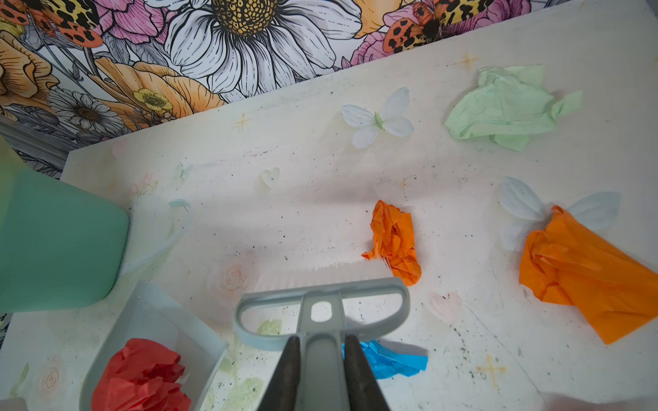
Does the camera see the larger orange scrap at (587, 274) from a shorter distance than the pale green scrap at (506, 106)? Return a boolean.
True
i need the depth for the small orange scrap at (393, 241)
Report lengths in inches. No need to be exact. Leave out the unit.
10
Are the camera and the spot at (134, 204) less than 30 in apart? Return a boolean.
True
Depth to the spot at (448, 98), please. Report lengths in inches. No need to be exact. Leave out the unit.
13
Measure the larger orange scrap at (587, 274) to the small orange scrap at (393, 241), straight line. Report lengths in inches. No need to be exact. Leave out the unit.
7
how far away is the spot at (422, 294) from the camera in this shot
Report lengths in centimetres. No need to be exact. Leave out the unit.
27
